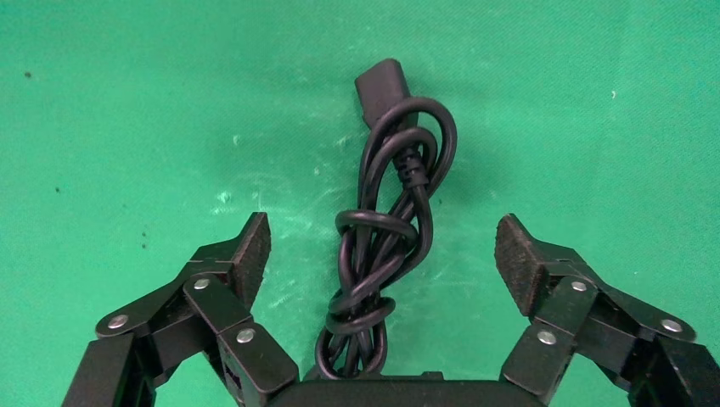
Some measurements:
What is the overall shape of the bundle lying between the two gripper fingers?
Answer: Long, narrow and looped
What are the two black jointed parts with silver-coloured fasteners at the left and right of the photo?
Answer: They are the fingers of a gripper.
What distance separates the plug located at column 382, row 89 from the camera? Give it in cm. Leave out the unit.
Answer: 17.0
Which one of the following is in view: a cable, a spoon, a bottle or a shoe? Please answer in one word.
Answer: Cable
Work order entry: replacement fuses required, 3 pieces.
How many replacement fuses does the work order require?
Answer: The work order requires 3 pieces.
